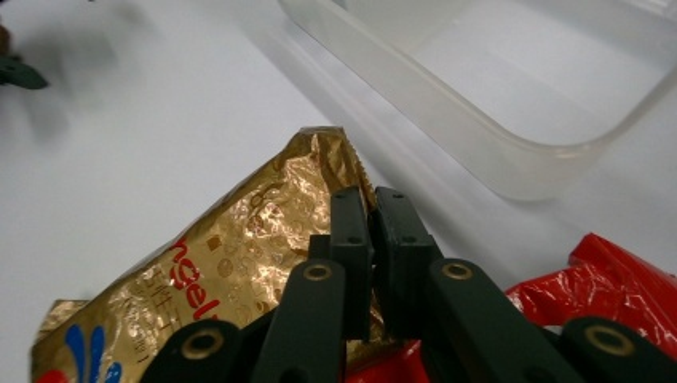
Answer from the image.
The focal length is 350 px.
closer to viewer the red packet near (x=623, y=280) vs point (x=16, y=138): the red packet near (x=623, y=280)
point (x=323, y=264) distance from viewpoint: 2.9 in
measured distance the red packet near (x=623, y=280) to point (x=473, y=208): 2.3 in
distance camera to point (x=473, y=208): 5.9 in
